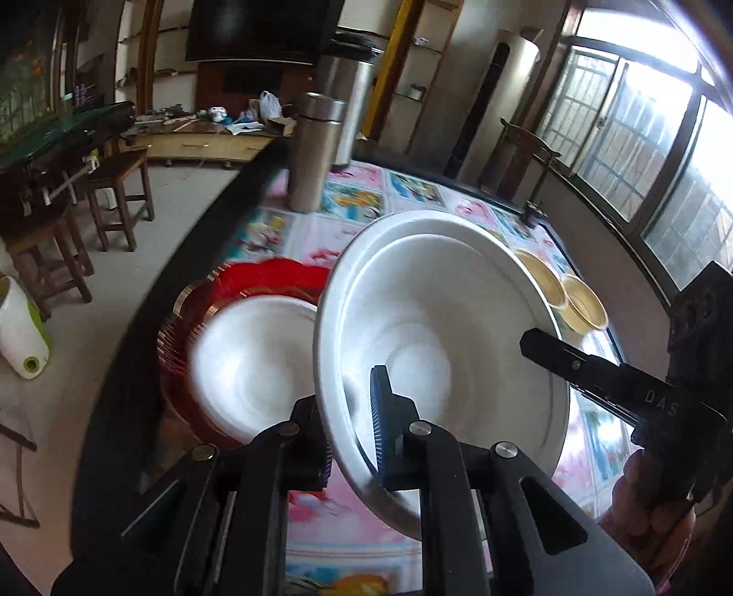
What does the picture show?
A gripper holds a white bowl above a table with a colorful patterned cover, where another white bowl sits in a red dish near metal flasks and yellowish bowls, in a room with stools and windows.

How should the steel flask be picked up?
Grip it firmly around the middle of its body and keep it upright so it doesn't tip or spill.

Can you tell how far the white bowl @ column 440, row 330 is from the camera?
Approx. 157 millimeters.

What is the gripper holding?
A white bowl, by its rim

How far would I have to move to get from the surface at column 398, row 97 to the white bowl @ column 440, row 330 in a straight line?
Approx. 2407 millimeters.

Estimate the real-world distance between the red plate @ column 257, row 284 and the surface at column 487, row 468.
Approx. 255 millimeters.

